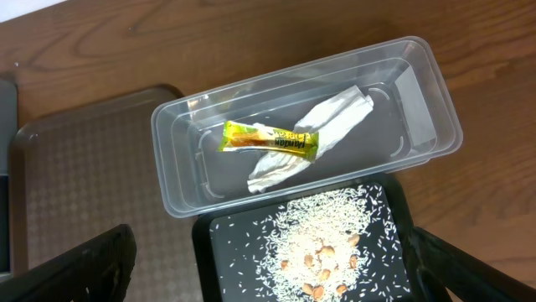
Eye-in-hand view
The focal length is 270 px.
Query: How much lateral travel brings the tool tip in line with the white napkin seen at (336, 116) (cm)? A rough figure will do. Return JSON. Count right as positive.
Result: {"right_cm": 9}
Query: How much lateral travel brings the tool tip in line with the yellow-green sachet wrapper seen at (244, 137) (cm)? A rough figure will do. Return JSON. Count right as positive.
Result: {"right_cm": -3}
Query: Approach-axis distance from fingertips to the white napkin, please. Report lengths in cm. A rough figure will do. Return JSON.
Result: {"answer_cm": 28}
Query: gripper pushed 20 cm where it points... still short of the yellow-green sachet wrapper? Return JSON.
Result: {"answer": true}
